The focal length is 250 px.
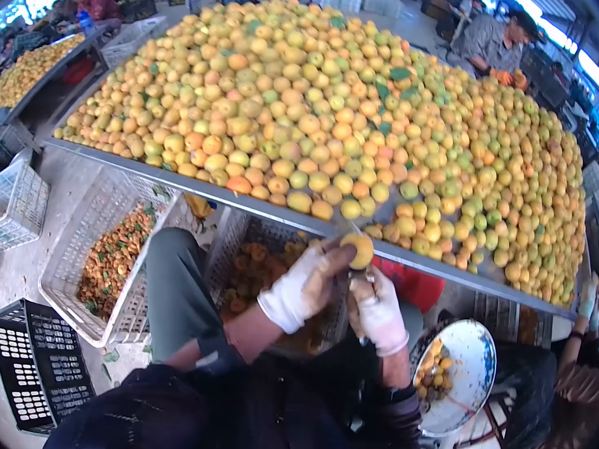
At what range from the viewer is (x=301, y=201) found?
1.558 ft

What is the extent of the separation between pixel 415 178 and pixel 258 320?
0.479 meters

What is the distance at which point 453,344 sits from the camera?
629 mm

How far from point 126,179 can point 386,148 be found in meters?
0.886

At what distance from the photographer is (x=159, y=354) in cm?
37.1

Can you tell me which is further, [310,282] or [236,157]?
[236,157]

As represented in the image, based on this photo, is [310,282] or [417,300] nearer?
[310,282]

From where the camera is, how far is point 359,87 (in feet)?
1.802

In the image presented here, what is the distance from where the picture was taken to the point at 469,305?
0.885 metres

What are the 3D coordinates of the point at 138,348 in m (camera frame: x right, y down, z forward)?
(-0.562, 0.450, 0.677)

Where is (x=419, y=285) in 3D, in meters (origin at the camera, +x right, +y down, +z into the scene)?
(0.449, 0.224, 0.834)

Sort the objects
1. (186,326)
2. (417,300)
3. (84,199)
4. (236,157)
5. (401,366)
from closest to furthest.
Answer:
(401,366) → (186,326) → (236,157) → (84,199) → (417,300)

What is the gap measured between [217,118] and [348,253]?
1.327ft

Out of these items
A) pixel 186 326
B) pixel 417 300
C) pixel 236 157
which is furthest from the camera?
pixel 417 300

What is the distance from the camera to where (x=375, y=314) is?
290 millimetres

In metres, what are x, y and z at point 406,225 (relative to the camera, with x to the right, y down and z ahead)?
(0.219, 0.002, 0.477)

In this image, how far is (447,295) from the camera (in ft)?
2.813

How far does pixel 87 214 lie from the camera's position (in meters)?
0.627

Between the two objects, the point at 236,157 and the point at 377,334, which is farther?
the point at 236,157

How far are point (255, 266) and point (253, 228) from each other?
0.574ft

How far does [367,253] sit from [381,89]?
0.475 meters

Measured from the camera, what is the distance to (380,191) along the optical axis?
1.721 ft

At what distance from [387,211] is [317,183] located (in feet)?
0.608
